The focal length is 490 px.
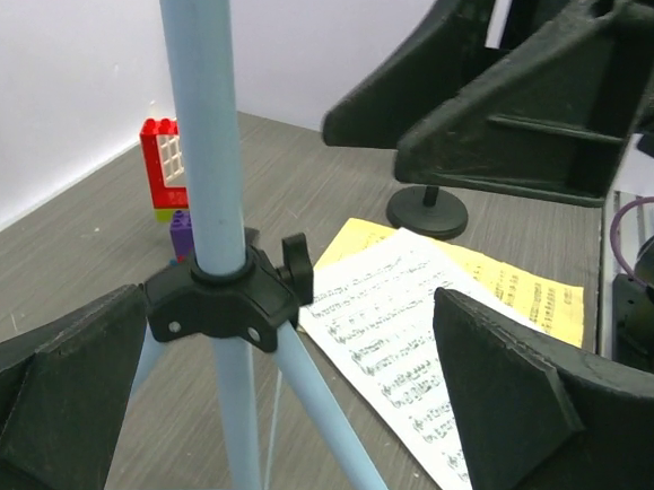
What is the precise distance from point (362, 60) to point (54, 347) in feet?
2.54

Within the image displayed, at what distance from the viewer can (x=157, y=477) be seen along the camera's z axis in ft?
1.27

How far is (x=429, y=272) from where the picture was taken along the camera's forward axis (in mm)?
592

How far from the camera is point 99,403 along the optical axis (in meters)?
0.11

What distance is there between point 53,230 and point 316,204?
35.2 cm

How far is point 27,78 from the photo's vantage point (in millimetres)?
608

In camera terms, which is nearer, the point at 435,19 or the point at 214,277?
the point at 214,277

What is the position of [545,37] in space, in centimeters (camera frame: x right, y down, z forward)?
(7.2, -6.8, 16.4)

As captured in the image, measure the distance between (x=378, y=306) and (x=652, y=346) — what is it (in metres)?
0.27

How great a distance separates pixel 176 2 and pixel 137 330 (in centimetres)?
9.1

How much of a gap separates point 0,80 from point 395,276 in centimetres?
54.3

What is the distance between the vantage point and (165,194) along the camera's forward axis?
55.8cm

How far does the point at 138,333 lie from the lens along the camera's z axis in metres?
0.14

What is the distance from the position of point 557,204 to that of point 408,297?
1.026 ft

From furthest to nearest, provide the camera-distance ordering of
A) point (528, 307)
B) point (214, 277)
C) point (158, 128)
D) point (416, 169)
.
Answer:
point (528, 307)
point (158, 128)
point (214, 277)
point (416, 169)

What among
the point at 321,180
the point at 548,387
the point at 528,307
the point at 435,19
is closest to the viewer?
the point at 548,387

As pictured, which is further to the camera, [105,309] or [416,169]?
[416,169]

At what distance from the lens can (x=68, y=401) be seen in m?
0.10

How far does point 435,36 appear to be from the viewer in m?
0.21

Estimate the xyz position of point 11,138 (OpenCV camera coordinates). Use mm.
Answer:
(-414, -140, 611)

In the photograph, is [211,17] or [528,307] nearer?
[211,17]

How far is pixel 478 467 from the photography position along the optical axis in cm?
11.7

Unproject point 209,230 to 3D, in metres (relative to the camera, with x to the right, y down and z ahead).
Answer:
(-0.042, -0.005, 0.173)
